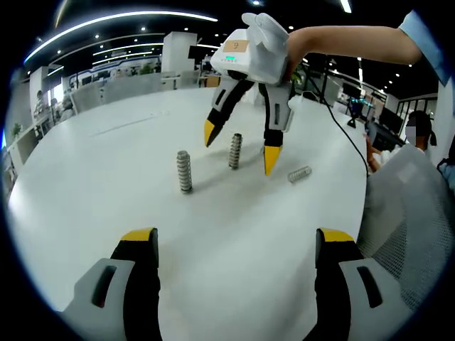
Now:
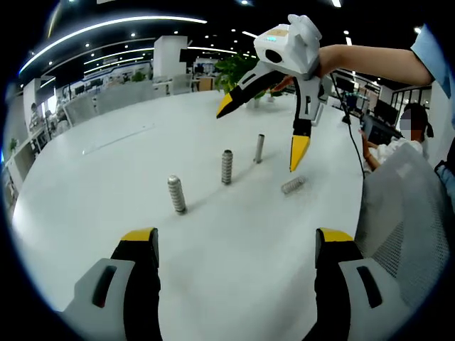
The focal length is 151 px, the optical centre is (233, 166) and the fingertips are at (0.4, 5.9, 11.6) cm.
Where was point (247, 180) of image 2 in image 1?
[254, 166]
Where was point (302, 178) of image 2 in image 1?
[308, 169]
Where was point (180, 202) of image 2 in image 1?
[187, 180]
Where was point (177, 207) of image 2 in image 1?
[183, 186]
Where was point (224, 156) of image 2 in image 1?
[233, 139]
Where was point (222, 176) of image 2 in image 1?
[229, 160]
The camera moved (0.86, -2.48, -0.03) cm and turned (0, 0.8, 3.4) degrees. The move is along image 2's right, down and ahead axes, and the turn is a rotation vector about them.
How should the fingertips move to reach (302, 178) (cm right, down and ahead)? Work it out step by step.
In image 1: (308, 169)
Lens distortion: too large to triangulate
Estimated depth ≈ 25.3 cm
Right of the camera ≈ 12.5 cm
Down from the camera ≈ 2.3 cm
Offset = (right, down, depth) − fingertips = (12.5, 2.3, 25.3) − (0.4, 5.9, 11.6) = (12.1, -3.6, 13.7) cm
Would the fingertips close on that exact spot? no
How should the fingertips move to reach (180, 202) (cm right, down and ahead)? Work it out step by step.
In image 1: (187, 180)
Lens distortion: too large to triangulate
Estimated depth ≈ 17.6 cm
Right of the camera ≈ -6.6 cm
Down from the camera ≈ 4.6 cm
Offset = (right, down, depth) − fingertips = (-6.6, 4.6, 17.6) − (0.4, 5.9, 11.6) = (-7.0, -1.3, 6.0) cm
Would the fingertips close on that exact spot? no
